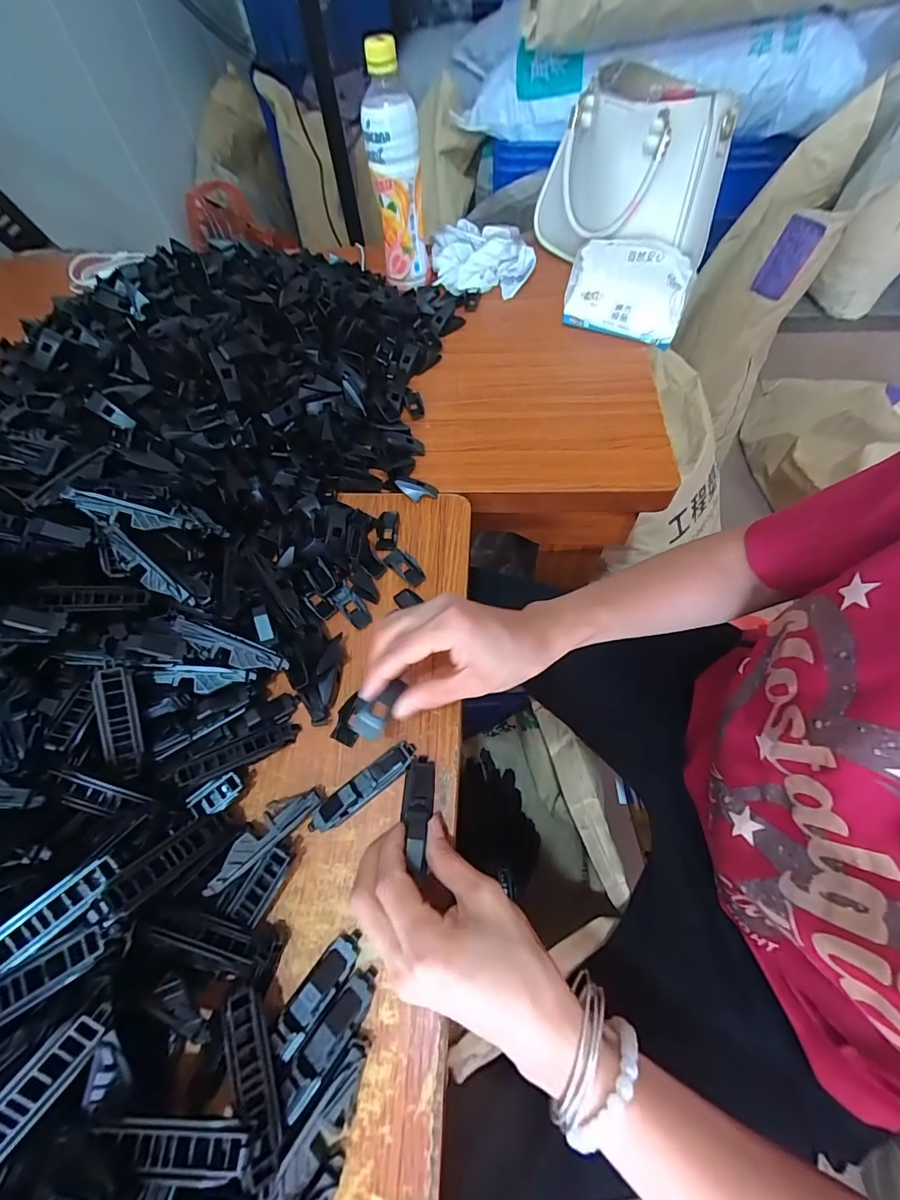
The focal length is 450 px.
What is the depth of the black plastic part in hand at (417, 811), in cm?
29.1
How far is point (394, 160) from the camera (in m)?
0.519
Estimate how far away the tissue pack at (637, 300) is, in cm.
53.1
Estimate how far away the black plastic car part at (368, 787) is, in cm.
30.6
